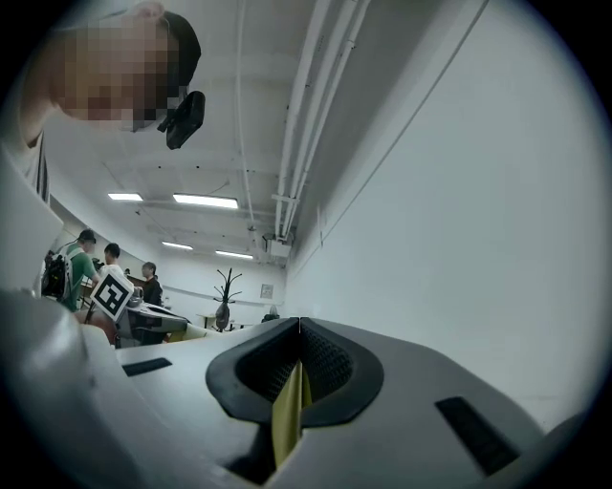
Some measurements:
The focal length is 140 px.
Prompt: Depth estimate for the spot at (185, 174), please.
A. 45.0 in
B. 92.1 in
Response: B

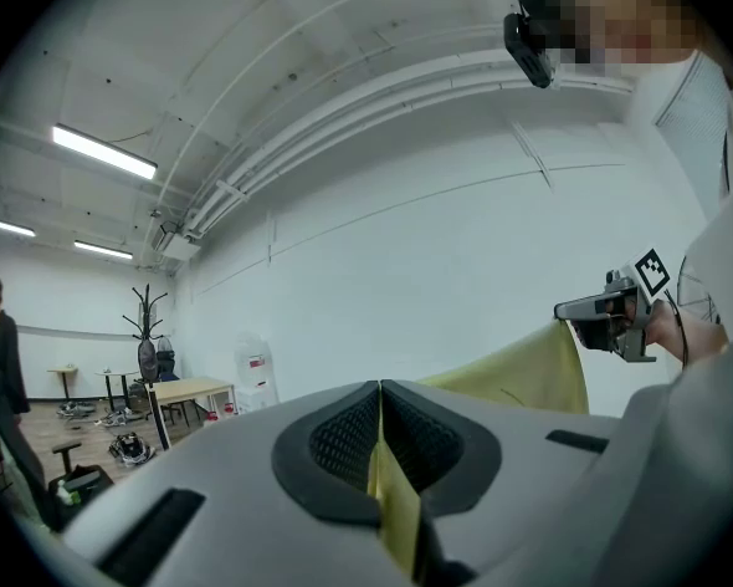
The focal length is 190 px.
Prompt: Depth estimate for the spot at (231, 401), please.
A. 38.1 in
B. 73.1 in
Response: B

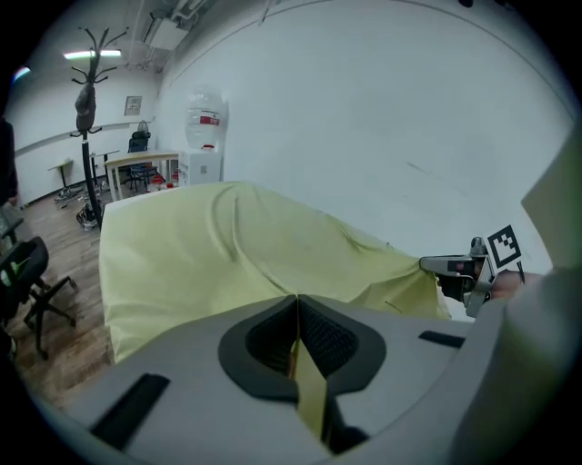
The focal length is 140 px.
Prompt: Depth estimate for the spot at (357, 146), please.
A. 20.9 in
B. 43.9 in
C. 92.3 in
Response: A

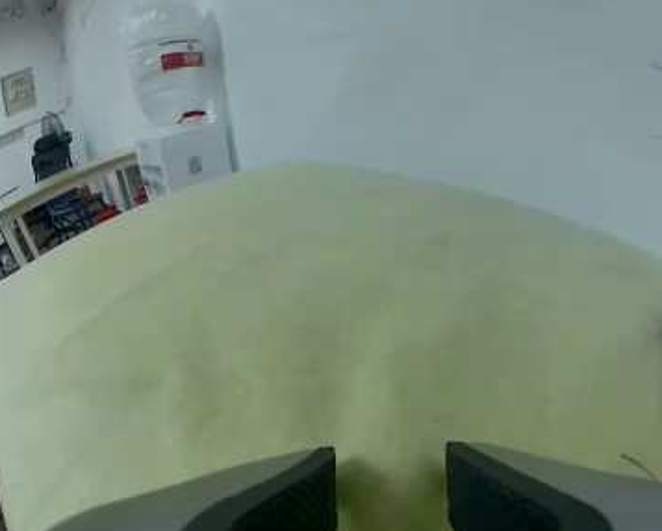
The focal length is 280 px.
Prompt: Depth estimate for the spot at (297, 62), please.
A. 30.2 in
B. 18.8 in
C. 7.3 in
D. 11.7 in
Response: A

